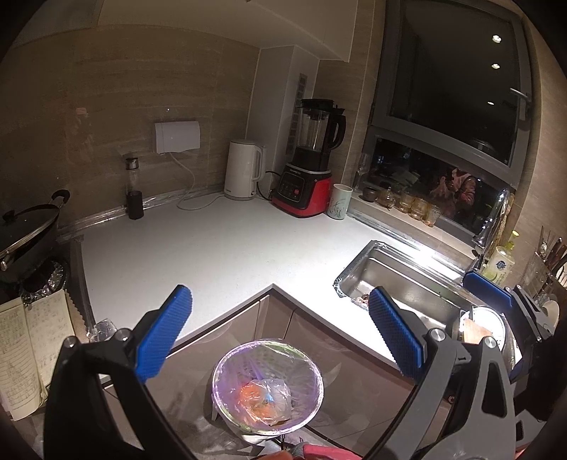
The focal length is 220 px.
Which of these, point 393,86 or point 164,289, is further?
point 393,86

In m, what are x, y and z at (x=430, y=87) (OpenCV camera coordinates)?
(0.714, -0.673, 0.674)

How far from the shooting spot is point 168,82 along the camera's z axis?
57.6cm

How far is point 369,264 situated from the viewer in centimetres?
84.8

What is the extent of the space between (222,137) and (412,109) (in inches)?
35.69

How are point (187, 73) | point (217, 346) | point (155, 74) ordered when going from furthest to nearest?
point (187, 73)
point (155, 74)
point (217, 346)

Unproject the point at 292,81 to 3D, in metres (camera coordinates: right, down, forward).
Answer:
(0.053, -0.634, 0.769)

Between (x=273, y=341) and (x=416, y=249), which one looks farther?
(x=416, y=249)

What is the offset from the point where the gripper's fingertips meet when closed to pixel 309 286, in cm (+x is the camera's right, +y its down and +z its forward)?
(7.6, 10.8, 41.2)

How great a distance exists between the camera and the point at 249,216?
830 mm

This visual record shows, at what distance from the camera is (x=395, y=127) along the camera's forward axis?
2.751 ft

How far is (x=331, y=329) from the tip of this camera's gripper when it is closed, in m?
0.386

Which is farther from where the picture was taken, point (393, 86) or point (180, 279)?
point (393, 86)

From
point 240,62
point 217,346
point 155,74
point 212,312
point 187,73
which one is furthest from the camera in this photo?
point 240,62

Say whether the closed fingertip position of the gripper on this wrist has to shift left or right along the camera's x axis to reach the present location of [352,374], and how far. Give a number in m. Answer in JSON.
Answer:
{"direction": "right", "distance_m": 0.185}

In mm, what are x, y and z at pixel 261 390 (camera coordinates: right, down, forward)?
(-50, 438, 478)

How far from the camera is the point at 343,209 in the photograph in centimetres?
90.3

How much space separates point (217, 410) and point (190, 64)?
107.9cm

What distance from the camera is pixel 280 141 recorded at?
2.948 ft

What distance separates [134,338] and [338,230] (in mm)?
830

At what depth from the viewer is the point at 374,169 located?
1001 millimetres

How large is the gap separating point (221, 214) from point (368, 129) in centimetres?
81.1

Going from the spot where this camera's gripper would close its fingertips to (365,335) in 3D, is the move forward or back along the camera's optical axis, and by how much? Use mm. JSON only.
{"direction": "forward", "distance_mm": 286}

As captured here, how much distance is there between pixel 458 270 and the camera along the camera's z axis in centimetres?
67.5

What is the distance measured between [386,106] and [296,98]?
0.437 metres

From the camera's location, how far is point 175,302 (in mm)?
93

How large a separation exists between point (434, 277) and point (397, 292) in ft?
0.560
